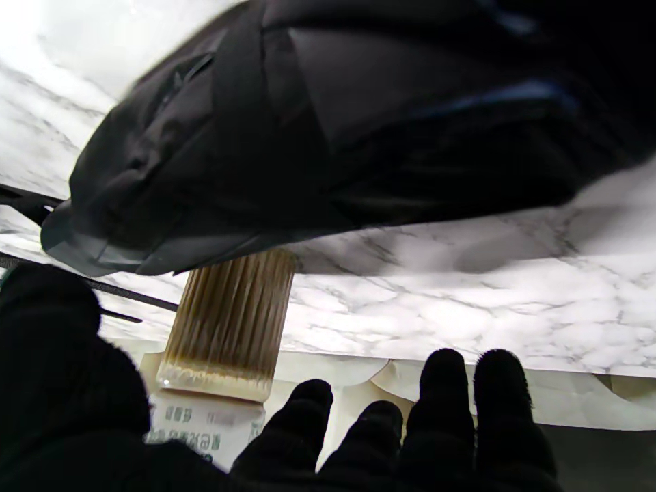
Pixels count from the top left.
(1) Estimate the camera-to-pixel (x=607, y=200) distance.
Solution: 4.8 inches
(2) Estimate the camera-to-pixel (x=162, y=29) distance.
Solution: 3.7 inches
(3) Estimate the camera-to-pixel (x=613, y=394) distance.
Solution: 21.0 inches
